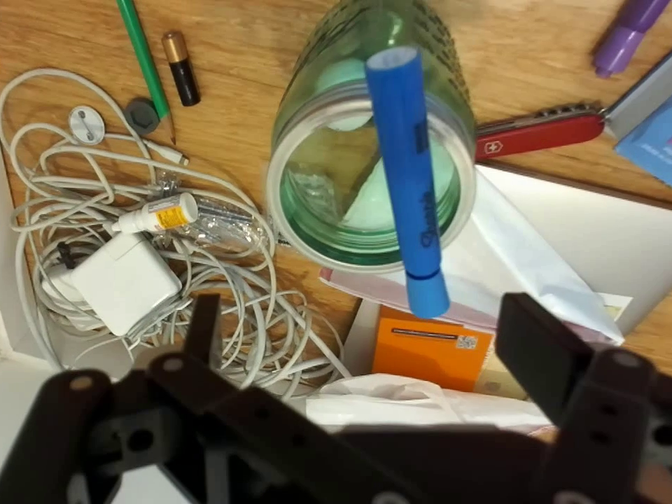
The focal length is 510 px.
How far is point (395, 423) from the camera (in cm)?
45.9
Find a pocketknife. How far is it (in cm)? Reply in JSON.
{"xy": [554, 134], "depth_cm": 33.2}
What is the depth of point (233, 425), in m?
0.088
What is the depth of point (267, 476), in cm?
8.2
